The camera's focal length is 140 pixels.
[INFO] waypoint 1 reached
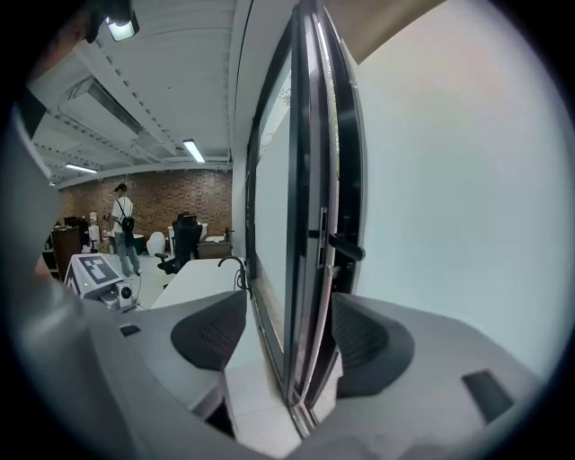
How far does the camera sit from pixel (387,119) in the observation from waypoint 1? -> Somewhere near 18.2 cm.
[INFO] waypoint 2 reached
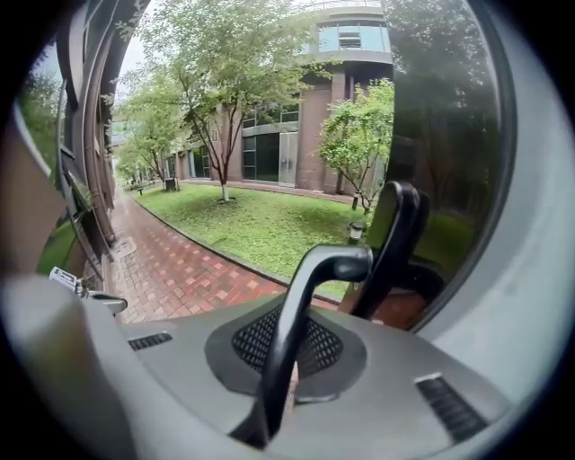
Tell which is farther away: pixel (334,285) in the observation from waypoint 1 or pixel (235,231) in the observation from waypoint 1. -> pixel (235,231) in the observation from waypoint 1
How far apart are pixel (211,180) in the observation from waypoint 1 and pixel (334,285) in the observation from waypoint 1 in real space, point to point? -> The distance is about 392.1 cm.
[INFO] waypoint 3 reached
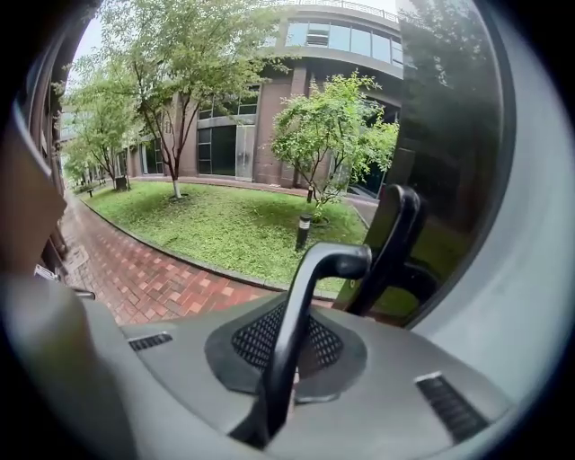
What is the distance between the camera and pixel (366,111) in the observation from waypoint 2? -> Pixel (366,111) in the observation from waypoint 2 sits about 139.5 cm away.
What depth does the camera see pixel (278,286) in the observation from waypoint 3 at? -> The depth is 130.5 cm.
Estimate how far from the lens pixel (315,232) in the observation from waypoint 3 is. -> About 243.4 cm.
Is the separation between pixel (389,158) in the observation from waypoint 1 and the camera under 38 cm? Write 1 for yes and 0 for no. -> 1
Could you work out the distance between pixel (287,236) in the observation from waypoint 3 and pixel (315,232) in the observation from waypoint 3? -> Straight line: 57.1 cm.
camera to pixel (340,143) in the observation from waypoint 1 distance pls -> Depth: 28.8 cm.
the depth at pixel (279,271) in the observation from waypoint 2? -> It's about 155.8 cm away.
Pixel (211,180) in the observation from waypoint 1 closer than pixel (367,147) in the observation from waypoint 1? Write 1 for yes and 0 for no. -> 0
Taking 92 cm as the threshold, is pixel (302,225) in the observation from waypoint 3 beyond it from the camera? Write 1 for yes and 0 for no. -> 1
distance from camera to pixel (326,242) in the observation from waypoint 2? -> About 215.9 cm from the camera.
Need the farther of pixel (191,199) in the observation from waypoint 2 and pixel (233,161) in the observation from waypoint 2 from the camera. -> It would be pixel (233,161) in the observation from waypoint 2.
